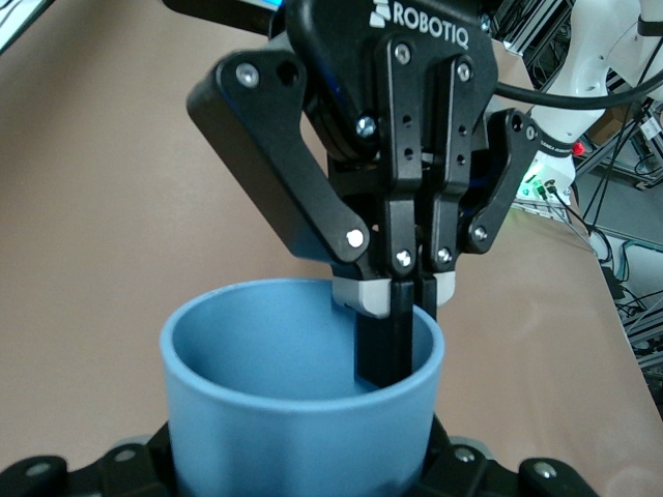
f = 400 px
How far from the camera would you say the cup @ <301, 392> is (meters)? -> roughly 0.167 meters
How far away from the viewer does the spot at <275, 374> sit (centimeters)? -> roughly 16.4 centimeters
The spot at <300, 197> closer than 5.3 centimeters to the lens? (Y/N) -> N
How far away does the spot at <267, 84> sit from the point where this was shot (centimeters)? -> roughly 10.4 centimeters
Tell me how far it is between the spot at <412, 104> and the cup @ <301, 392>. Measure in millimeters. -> roughly 119 millimeters
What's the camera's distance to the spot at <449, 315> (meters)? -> roughly 0.667 meters
